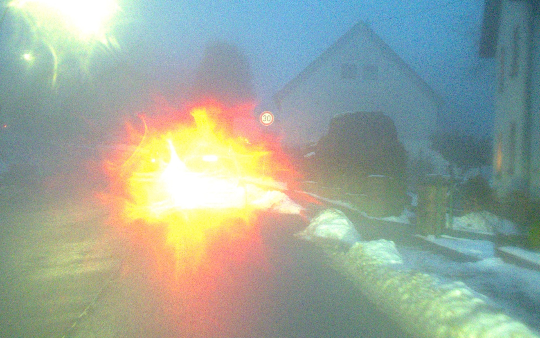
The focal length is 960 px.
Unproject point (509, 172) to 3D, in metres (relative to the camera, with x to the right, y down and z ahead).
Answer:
(7.51, 0.20, 30.04)

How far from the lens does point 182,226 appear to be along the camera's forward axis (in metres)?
19.8

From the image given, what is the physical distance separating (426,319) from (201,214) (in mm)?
11849

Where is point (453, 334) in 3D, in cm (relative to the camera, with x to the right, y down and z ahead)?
(144, 130, 748)

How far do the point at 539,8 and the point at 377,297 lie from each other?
53.2 feet

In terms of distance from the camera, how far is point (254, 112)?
39715mm

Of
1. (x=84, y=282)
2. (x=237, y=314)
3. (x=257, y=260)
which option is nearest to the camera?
(x=237, y=314)

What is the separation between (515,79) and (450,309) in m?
21.8

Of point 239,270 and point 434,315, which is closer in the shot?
point 434,315

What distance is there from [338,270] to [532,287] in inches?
105

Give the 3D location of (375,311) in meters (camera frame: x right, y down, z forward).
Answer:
(1.07, 1.45, 9.60)

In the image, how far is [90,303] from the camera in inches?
381

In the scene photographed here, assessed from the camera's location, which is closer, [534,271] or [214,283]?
[214,283]

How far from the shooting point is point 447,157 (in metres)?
49.9

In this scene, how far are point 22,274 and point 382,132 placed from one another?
1623 cm

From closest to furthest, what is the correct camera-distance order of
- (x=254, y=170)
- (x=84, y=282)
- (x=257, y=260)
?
(x=84, y=282)
(x=257, y=260)
(x=254, y=170)

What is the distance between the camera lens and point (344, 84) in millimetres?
56185

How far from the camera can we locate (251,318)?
9.06 meters

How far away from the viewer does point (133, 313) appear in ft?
30.0

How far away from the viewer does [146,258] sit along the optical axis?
45.2ft

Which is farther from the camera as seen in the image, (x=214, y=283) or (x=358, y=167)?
(x=358, y=167)

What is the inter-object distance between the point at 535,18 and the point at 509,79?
6278 millimetres

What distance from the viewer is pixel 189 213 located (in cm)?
2000
